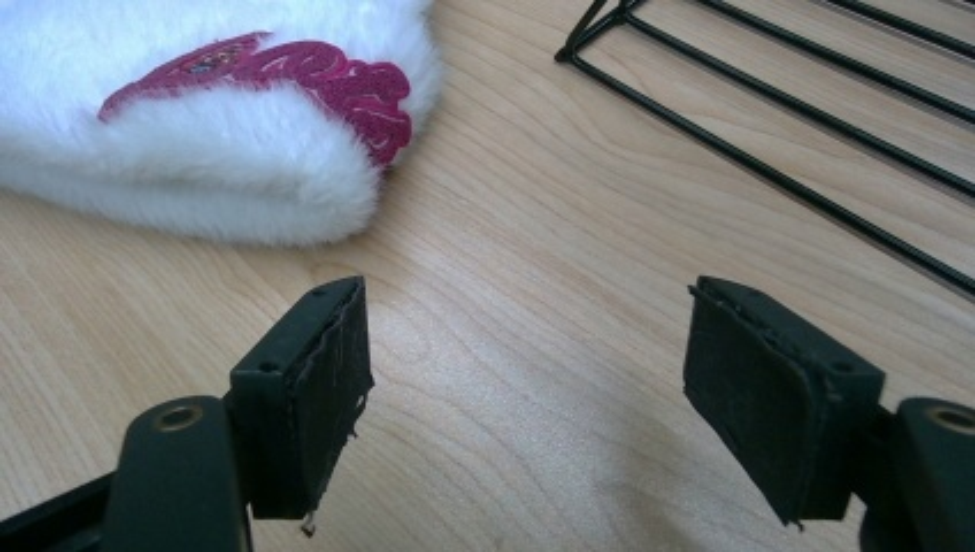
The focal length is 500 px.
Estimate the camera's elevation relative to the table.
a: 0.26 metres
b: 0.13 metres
b: 0.13 metres
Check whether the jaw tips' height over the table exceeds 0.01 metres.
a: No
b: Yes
b: Yes
